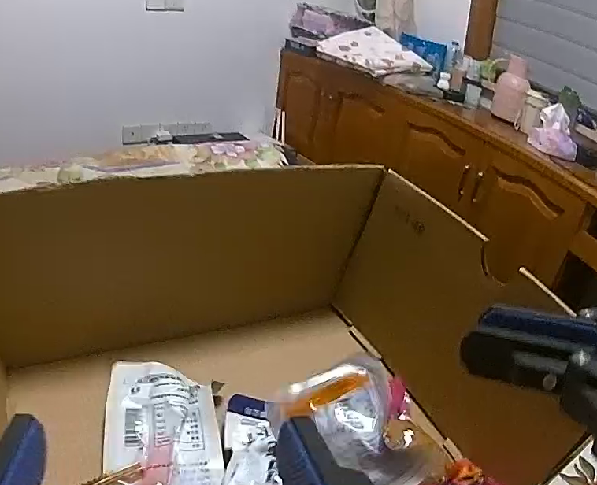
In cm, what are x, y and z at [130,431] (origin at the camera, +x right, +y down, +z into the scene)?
(-8.9, 10.3, 23.8)

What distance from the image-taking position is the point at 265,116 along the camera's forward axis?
236.7 cm

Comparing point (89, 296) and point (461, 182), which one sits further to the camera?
point (461, 182)

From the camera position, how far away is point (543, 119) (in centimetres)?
135.7

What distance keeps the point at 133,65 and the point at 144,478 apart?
1.964 metres

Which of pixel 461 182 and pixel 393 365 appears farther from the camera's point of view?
pixel 461 182

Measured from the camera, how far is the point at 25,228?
23.6cm

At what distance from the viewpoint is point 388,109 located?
1.753 meters

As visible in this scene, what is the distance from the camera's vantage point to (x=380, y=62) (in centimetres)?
176.4

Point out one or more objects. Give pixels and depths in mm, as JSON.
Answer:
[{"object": "cardboard box", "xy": [168, 242], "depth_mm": 292}]

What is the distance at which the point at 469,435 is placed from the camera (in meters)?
0.291

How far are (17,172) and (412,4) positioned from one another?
5.768 feet

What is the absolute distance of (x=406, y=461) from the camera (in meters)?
0.252

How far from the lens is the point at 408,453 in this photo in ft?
0.834

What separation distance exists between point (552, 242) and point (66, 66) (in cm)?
182.5

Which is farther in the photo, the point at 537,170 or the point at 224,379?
the point at 537,170

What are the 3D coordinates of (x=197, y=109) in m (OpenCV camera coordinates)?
(-0.438, -0.614, 2.139)

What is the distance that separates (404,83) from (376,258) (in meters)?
1.539
